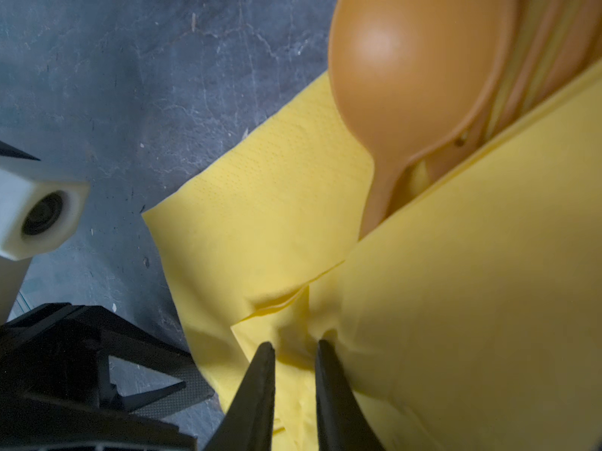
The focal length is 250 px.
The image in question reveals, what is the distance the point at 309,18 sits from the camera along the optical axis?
0.079 meters

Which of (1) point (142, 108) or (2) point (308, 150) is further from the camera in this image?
(1) point (142, 108)

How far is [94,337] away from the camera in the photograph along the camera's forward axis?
12.7 cm

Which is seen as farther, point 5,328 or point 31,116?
point 31,116

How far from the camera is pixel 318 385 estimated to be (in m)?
0.081

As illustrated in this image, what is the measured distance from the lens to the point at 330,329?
0.090 m

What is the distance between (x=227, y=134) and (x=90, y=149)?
0.466 ft

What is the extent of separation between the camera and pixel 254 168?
10.0 centimetres

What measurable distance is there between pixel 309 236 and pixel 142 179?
116mm

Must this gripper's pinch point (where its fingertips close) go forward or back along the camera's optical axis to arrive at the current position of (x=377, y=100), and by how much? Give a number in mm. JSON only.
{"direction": "back", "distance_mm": 32}

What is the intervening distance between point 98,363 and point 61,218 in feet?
0.229

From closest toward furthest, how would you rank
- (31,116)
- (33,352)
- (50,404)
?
(50,404)
(33,352)
(31,116)

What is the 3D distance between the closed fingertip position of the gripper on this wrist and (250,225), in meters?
0.051

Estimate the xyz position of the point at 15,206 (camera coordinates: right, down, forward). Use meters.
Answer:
(-0.097, -0.006, 0.084)

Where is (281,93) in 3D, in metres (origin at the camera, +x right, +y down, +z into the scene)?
(-0.007, -0.045, 0.089)

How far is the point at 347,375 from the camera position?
0.084m

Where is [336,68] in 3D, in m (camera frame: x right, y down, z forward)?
(0.009, -0.039, 0.066)

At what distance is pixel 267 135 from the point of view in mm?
95

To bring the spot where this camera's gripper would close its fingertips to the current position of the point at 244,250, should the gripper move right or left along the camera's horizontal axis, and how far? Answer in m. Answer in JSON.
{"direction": "left", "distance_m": 0.021}

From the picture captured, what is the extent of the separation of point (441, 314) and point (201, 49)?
128mm

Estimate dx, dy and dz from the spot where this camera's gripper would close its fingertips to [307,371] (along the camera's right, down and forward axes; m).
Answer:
(0.005, 0.005, 0.001)

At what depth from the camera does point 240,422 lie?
6.2 cm

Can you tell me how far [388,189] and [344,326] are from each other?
43mm

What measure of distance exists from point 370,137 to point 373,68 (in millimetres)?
16

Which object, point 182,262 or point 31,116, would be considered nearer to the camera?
point 182,262

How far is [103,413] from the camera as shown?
92mm

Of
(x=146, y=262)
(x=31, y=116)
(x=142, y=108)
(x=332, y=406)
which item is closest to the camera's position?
(x=332, y=406)
